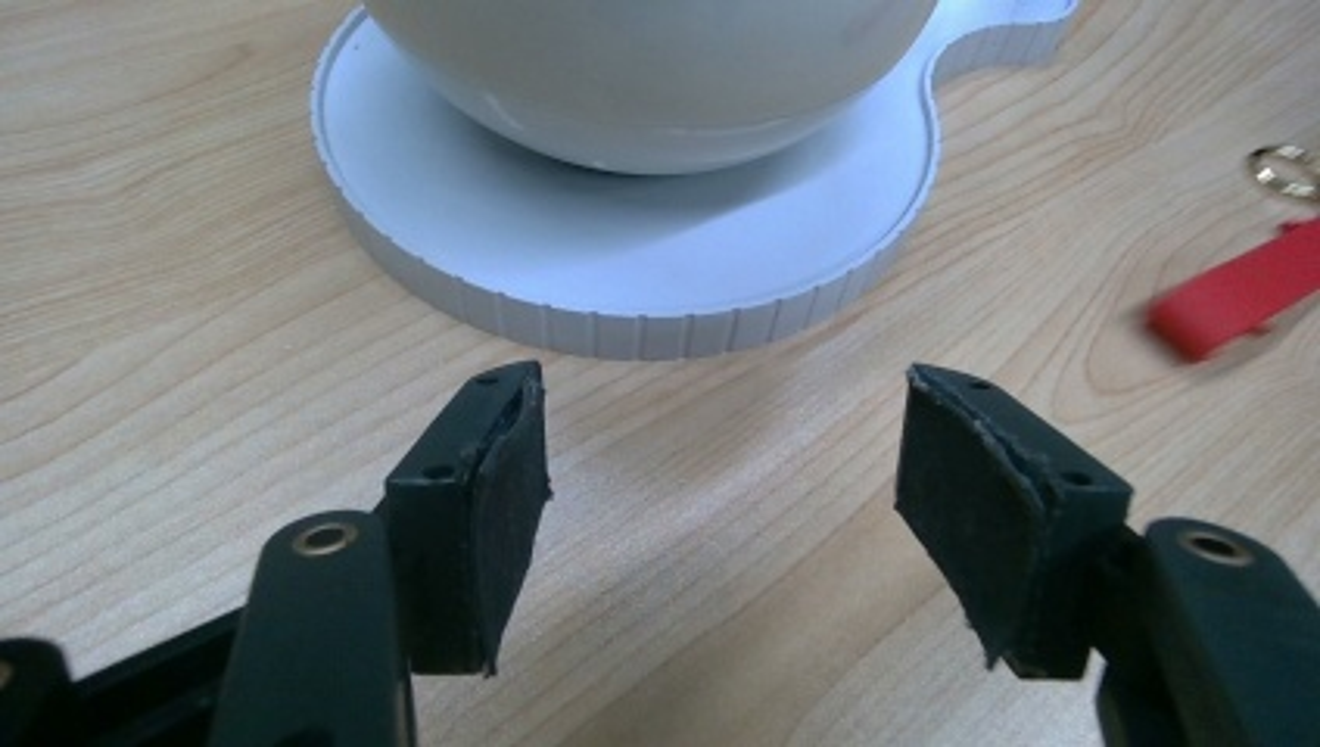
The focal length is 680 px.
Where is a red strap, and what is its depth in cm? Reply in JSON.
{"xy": [1231, 300], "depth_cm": 16.6}
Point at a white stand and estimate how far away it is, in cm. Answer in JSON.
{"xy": [658, 269], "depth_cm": 15.3}
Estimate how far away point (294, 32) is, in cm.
20.8
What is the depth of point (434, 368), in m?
0.148
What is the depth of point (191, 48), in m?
0.199
